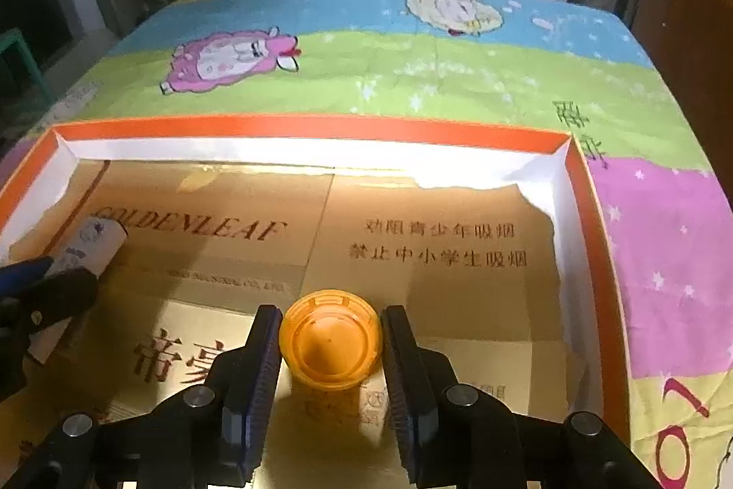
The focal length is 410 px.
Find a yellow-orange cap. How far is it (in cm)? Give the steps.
Location: (328, 336)
Edge pixels: (330, 289), (330, 391)
Span in the image = 391 - 289 = 102 px
Physical span ≈ 3.1 cm
Depth = focal length * physical span / span in the image = 410 * 3.1 / 102 = 12.5 cm
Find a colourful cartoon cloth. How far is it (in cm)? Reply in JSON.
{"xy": [406, 50], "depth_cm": 28.4}
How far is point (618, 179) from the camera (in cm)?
18.7
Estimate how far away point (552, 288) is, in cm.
14.5
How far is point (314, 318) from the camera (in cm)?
11.8
